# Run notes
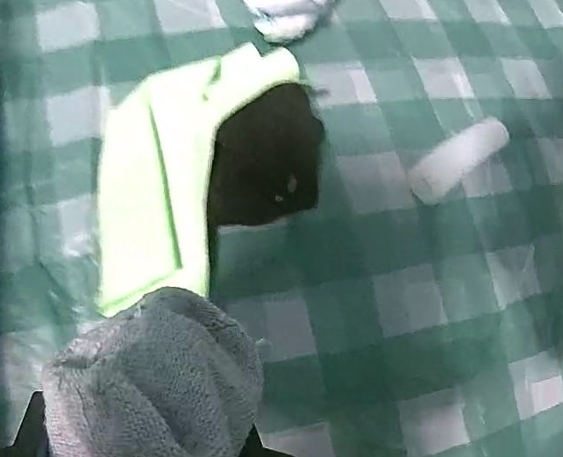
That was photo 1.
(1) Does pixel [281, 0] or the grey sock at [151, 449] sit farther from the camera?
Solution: pixel [281, 0]
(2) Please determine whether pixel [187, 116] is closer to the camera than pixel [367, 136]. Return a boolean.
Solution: true
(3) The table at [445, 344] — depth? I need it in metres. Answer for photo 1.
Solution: 0.254 m
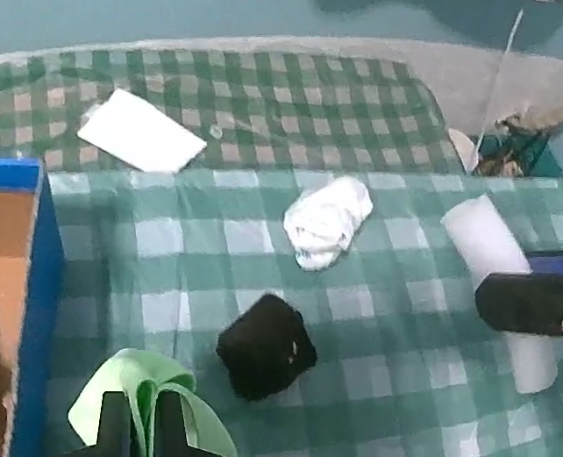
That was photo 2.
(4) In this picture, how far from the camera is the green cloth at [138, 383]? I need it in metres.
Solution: 0.119 m
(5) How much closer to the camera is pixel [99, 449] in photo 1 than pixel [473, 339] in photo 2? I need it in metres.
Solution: 0.342 m
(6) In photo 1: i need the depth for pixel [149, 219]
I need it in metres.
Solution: 0.226 m
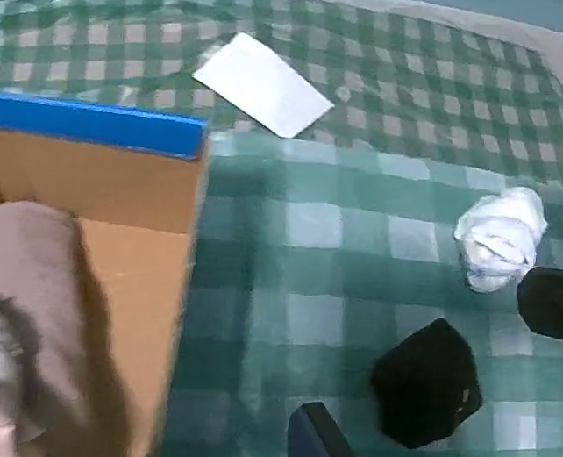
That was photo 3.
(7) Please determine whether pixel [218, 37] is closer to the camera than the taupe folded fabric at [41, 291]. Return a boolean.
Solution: false
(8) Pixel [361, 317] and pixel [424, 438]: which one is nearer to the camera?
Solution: pixel [424, 438]
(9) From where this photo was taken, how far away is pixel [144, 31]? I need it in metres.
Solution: 0.817 m
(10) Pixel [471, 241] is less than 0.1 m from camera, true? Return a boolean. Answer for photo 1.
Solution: false
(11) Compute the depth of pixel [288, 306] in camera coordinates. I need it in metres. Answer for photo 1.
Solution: 0.242 m
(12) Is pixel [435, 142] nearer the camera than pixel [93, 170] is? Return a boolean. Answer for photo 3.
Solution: false
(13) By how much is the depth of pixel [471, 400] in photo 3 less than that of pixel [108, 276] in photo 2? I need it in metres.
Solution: 0.105 m
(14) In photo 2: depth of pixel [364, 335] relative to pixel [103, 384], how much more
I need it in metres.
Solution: 0.273 m
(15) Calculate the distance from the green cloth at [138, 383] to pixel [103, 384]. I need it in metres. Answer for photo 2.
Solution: 0.011 m
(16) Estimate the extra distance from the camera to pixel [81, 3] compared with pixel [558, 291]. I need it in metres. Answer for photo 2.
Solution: 0.662 m
